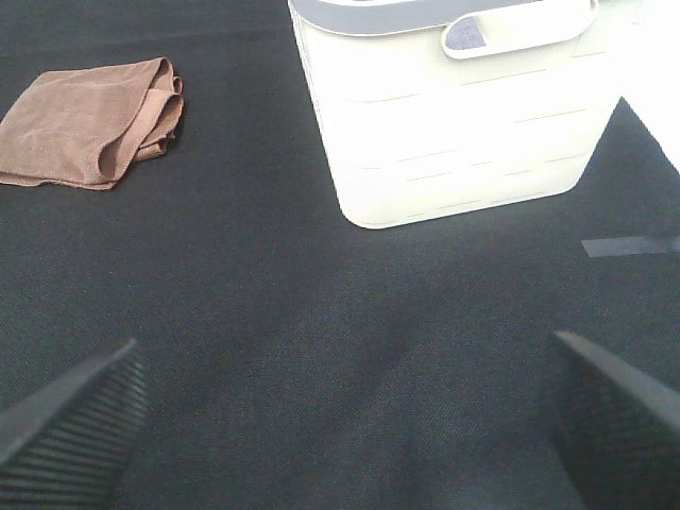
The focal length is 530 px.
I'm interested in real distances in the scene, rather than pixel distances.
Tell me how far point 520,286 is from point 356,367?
14.1cm

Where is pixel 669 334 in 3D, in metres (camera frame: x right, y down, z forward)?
(0.230, 0.068, 0.375)

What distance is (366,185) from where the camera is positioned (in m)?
0.405

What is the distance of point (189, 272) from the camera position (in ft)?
1.435

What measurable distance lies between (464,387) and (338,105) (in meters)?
0.206

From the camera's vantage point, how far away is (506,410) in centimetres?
35.0

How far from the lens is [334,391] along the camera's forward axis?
1.199 ft

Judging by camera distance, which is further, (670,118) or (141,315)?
(670,118)

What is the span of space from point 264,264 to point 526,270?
20.9cm

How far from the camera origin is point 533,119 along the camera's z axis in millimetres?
375

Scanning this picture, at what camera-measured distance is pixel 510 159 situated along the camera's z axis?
408 mm

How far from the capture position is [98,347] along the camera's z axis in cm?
39.7

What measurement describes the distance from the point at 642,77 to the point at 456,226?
0.877 feet

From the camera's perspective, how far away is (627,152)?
0.489m

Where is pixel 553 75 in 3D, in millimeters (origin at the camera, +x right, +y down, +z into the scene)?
(137, -104, 345)

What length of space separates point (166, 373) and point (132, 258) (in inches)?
4.58

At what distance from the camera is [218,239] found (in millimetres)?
457

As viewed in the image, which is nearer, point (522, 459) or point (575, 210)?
point (522, 459)

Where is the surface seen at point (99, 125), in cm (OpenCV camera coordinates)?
(-24.5, -11.3, 54.5)

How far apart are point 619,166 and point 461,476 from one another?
0.313 m

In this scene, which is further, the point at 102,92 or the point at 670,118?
the point at 102,92

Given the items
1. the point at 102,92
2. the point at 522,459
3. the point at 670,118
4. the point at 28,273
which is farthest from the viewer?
the point at 102,92

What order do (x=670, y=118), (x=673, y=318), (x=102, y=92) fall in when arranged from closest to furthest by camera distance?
(x=673, y=318) → (x=670, y=118) → (x=102, y=92)
